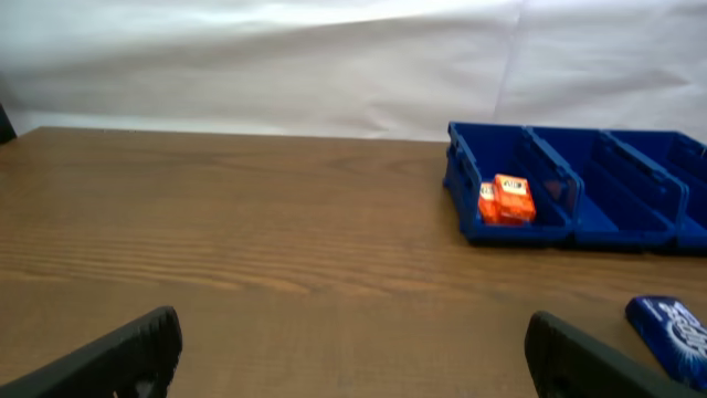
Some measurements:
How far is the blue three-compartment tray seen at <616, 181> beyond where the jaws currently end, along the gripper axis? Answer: 323 millimeters.
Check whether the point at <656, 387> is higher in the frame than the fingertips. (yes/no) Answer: No.
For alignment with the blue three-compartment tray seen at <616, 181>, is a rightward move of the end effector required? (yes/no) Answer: Yes.
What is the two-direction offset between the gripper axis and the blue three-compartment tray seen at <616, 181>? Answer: Right: 291 millimeters, then down: 90 millimeters.
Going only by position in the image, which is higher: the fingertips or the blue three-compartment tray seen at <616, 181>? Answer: The blue three-compartment tray seen at <616, 181>.
